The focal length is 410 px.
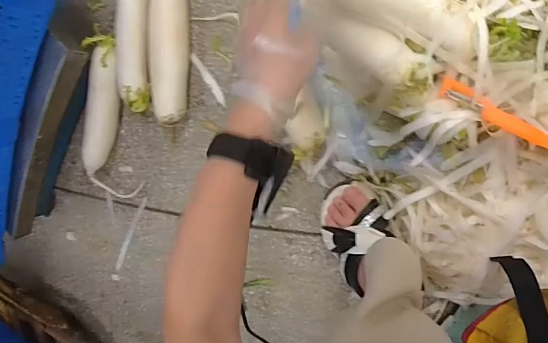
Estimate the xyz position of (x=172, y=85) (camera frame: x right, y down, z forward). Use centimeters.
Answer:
(-16.5, -12.6, 63.3)

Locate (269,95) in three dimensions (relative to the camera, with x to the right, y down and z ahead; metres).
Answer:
(-0.005, -0.066, 0.366)

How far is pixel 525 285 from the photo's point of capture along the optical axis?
1.271ft

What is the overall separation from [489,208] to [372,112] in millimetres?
200

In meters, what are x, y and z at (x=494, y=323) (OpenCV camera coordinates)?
(0.231, 0.179, 0.395)

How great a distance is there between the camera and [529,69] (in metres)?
0.415

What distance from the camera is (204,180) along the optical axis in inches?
13.24

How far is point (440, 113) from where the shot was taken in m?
0.463

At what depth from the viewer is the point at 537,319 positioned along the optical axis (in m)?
0.367

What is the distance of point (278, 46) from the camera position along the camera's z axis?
369 millimetres

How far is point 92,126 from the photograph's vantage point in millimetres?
677

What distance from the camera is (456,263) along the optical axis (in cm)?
49.4

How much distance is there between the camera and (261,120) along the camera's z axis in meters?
0.363
